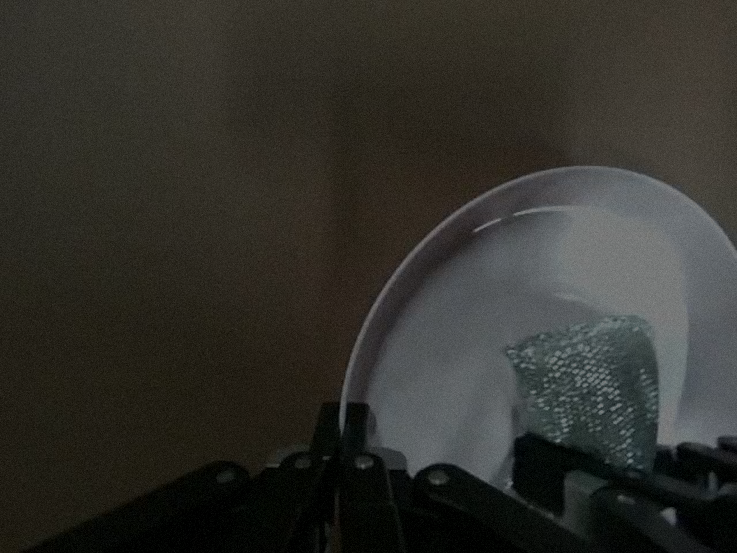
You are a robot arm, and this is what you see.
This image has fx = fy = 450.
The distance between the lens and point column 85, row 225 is 13.2 cm.
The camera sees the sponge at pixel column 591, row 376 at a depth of 17.5 cm.
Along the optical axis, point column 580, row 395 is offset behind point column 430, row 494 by 7.6 cm.
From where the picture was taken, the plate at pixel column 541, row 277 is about 17.0 cm away.
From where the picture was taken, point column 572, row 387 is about 17.4 cm away.
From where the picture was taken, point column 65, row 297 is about 13.3 cm away.
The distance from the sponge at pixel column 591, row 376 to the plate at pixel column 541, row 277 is 4.5 cm.
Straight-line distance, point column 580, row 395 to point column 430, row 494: 10.3 cm.
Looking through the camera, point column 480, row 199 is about 15.5 cm away.
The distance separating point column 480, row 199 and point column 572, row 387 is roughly 8.3 cm.
